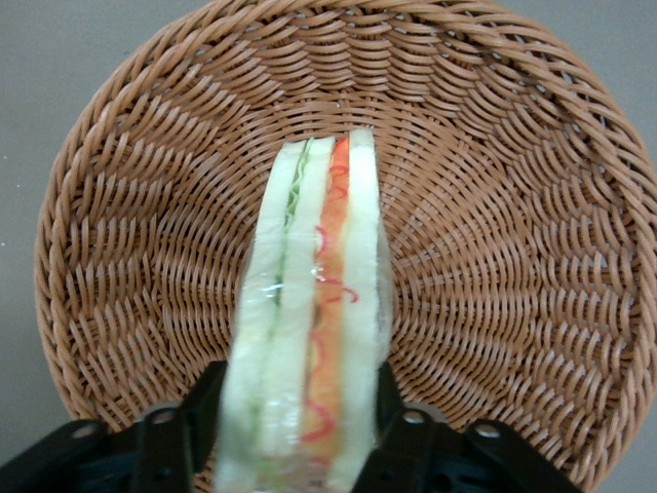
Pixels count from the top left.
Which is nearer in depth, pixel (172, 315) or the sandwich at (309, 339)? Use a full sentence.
Out of pixel (172, 315) and the sandwich at (309, 339), closest to the camera is the sandwich at (309, 339).
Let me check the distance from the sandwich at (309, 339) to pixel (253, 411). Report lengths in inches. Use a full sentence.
The Euclidean distance from the sandwich at (309, 339) to pixel (253, 411) measures 1.1in.
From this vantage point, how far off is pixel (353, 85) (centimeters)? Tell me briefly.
Pixel (353, 85) is at a depth of 20.2cm.
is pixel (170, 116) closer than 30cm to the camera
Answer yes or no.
yes
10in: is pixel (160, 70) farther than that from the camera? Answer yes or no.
no
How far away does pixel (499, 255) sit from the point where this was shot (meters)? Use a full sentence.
Relative to the camera, pixel (499, 255) sits at a depth of 0.212m.
